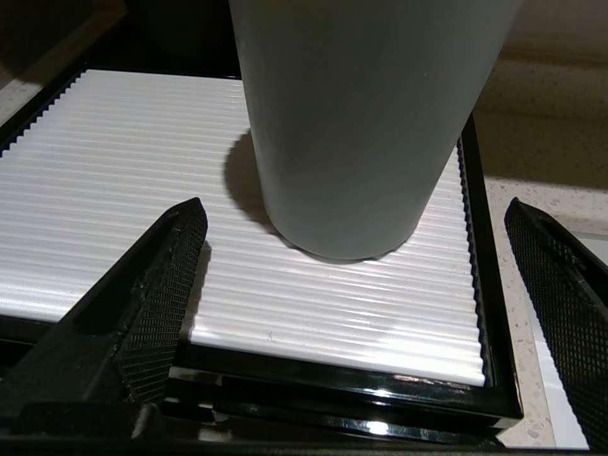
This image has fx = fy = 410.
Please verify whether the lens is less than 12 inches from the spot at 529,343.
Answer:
yep
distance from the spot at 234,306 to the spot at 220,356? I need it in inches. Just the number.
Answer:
0.6
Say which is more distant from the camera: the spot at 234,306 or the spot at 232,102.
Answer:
spot at 232,102
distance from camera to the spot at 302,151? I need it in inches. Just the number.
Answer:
4.3
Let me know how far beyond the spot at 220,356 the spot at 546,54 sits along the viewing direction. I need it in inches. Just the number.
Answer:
6.6
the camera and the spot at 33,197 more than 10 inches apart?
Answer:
nope
